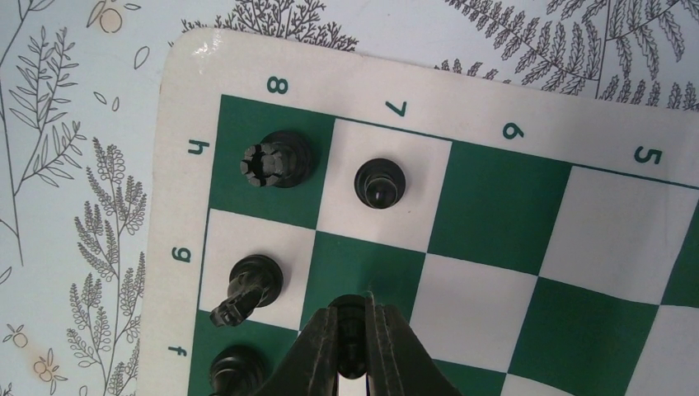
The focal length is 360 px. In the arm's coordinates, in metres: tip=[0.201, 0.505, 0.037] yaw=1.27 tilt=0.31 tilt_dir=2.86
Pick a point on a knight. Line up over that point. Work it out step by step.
Knight: at (247, 285)
Spot straight below the gripper: (358, 327)
Gap right in the image ≈ -0.032 m
Gap up in the image ≈ 0.009 m
Image right, in the arm's axes = (cos(yaw), sin(yaw)) = (cos(1.27), sin(1.27)) = (0.296, 0.955)
Image up, in the arm's axes = (-sin(yaw), cos(yaw)) = (-0.955, 0.296)
Move = gap right × image right + gap up × image up = -0.032 × (0.296, 0.955) + 0.009 × (-0.955, 0.296) = (-0.018, -0.028) m
Goal = tip + move = (0.201, 0.505) + (-0.018, -0.028) = (0.183, 0.477) m
Distance to move = √((-0.018)² + (-0.028)²) = 0.033 m
Lined up already (within 0.02 m)? 0.033 ≥ 0.02, so no
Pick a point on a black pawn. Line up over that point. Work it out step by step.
Black pawn: at (350, 318)
Spot straight below the gripper: (358, 327)
Gap right in the image ≈ -0.001 m
Gap up in the image ≈ 0.005 m
Image right, in the arm's axes = (cos(yaw), sin(yaw)) = (cos(1.27), sin(1.27)) = (0.296, 0.955)
Image up, in the arm's axes = (-sin(yaw), cos(yaw)) = (-0.955, 0.296)
Move = gap right × image right + gap up × image up = -0.001 × (0.296, 0.955) + 0.005 × (-0.955, 0.296) = (-0.005, 0.001) m
Goal = tip + move = (0.201, 0.505) + (-0.005, 0.001) = (0.196, 0.506) m
Distance to move = √((-0.005)² + 0.001²) = 0.005 m
Lined up already (within 0.02 m)? 0.005 < 0.02, so yes
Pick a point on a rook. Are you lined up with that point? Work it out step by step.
Rook: at (279, 158)
Spot straight below the gripper: (358, 327)
Gap right in the image ≈ -0.019 m
Gap up in the image ≈ 0.045 m
Image right, in the arm's axes = (cos(yaw), sin(yaw)) = (cos(1.27), sin(1.27)) = (0.296, 0.955)
Image up, in the arm's axes = (-sin(yaw), cos(yaw)) = (-0.955, 0.296)
Move = gap right × image right + gap up × image up = -0.019 × (0.296, 0.955) + 0.045 × (-0.955, 0.296) = (-0.049, -0.005) m
Goal = tip + move = (0.201, 0.505) + (-0.049, -0.005) = (0.152, 0.500) m
Distance to move = √((-0.049)² + (-0.005)²) = 0.049 m
Lined up (within 0.02 m)? 0.049 ≥ 0.02, so no
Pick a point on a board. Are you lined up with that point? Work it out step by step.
Board: at (494, 198)
Spot straight below the gripper: (358, 327)
Gap right in the image ≈ 0.043 m
Gap up in the image ≈ 0.032 m
Image right, in the arm's axes = (cos(yaw), sin(yaw)) = (cos(1.27), sin(1.27)) = (0.296, 0.955)
Image up, in the arm's axes = (-sin(yaw), cos(yaw)) = (-0.955, 0.296)
Move = gap right × image right + gap up × image up = 0.043 × (0.296, 0.955) + 0.032 × (-0.955, 0.296) = (-0.018, 0.051) m
Goal = tip + move = (0.201, 0.505) + (-0.018, 0.051) = (0.183, 0.556) m
Distance to move = √((-0.018)² + 0.051²) = 0.054 m
Lined up (within 0.02 m)? 0.054 ≥ 0.02, so no
